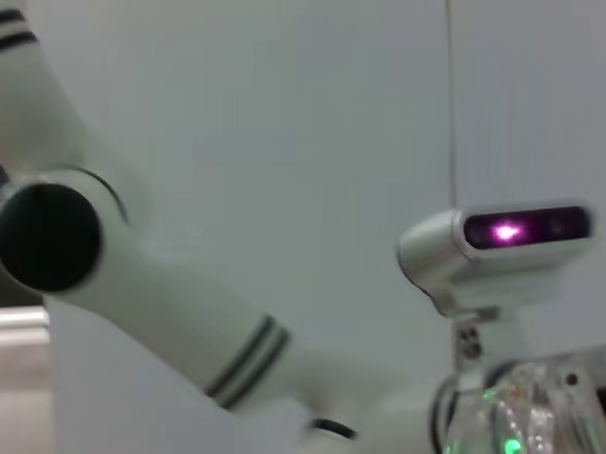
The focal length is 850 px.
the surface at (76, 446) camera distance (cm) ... 76
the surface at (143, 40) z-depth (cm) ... 76
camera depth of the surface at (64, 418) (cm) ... 76
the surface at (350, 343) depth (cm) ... 75
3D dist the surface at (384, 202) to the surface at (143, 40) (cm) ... 26
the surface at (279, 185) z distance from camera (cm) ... 75
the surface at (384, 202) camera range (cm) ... 75
